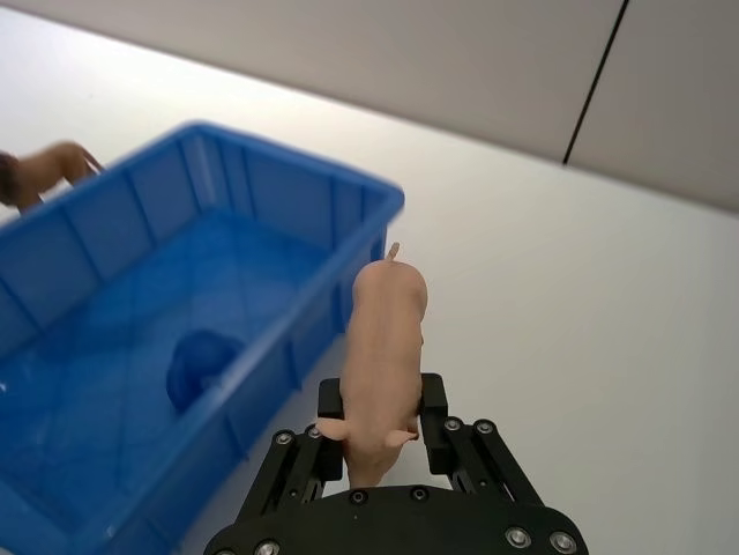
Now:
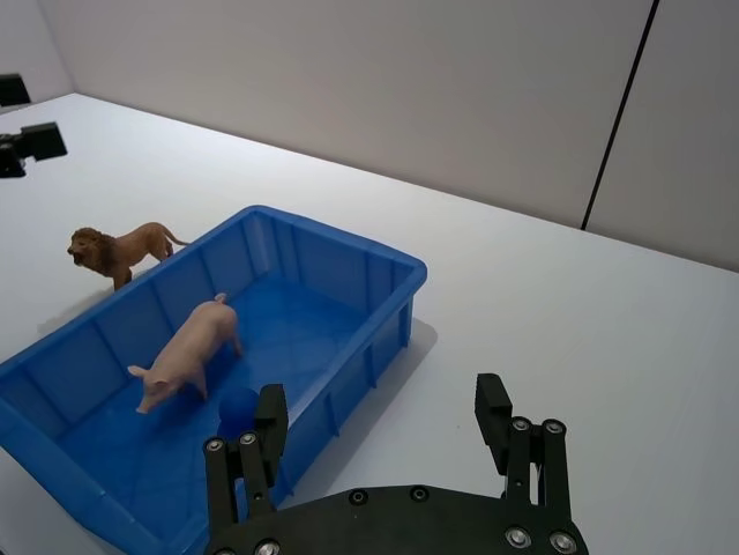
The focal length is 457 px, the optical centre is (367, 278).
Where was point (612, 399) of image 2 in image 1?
[603, 343]
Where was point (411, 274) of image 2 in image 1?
[385, 202]
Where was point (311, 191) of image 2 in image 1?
[264, 117]
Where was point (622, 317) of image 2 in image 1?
[610, 257]
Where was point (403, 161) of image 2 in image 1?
[369, 86]
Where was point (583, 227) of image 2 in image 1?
[565, 161]
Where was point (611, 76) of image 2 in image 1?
out of view
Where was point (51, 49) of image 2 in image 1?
out of view
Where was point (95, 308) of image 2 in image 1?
out of view
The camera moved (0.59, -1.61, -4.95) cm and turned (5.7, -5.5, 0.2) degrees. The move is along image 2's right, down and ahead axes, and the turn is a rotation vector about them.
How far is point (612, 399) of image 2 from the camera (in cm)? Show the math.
Match in image 1: (603, 343)
Lens distortion: small
Corrected for the turn = (603, 343) rotated by (-5.7, 5.5, -0.2) degrees = (668, 394)
Parallax in x = 668 - 612 = 56 px
Pixels from centre = 668 - 367 = 301 px
Depth = (focal length * move right - pixels from centre * move ahead) / parallax = (457 * 0.59 - 301 * (-4.95)) / 56 = (269.63 - (-1489.95)) / 56 = 1759.58 / 56 = 31.4 cm
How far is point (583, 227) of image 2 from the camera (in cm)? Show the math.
Match in image 1: (565, 161)
Lens distortion: small
Corrected for the turn = (565, 161) rotated by (-5.7, 5.5, -0.2) degrees = (614, 203)
Parallax in x = 614 - 583 = 31 px
Pixels from centre = 614 - 367 = 247 px
Depth = (focal length * move right - pixels from centre * move ahead) / parallax = (457 * 0.59 - 247 * (-4.95)) / 31 = (269.63 - (-1222.65)) / 31 = 1492.28 / 31 = 48.1 cm
